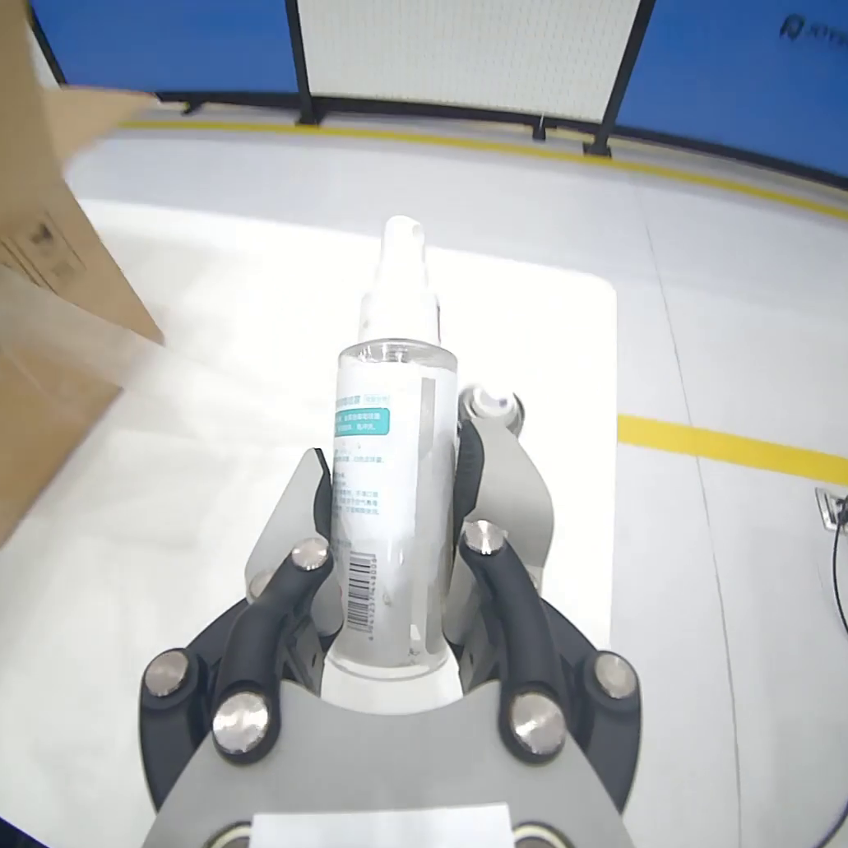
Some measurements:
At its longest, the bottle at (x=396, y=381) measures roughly 13.4 centimetres.
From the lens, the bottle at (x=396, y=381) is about 10.7 centimetres away.
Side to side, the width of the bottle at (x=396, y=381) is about 3.4 centimetres.
